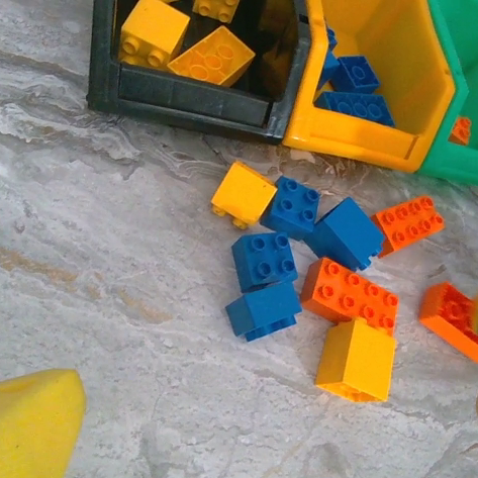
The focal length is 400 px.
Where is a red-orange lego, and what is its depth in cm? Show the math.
Position in the image: (336, 293)
Endpoints: (306, 278), (394, 320)
Size in pixels = √((394 - 306)² + (320 - 278)²) = 98 px
True size ≈ 6.4 cm
Depth = focal length × true size / size in pixels = 400 × 6.4 / 98 = 26.1 cm
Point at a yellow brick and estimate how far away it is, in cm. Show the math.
Position in the image: (244, 194)
Endpoints: (231, 215), (257, 172)
Size in pixels = √((257 - 231)² + (215 - 172)²) = 50 px
True size ≈ 3.1 cm
Depth = focal length × true size / size in pixels = 400 × 3.1 / 50 = 24.8 cm
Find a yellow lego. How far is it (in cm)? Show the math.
Position in the image: (356, 364)
Endpoints: (323, 351), (391, 367)
Size in pixels = √((391 - 323)² + (367 - 351)²) = 70 px
True size ≈ 4.1 cm
Depth = focal length × true size / size in pixels = 400 × 4.1 / 70 = 23.4 cm
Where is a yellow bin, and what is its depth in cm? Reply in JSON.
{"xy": [392, 32], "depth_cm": 34.2}
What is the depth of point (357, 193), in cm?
32.0
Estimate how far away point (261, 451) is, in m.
0.22
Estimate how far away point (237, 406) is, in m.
0.22
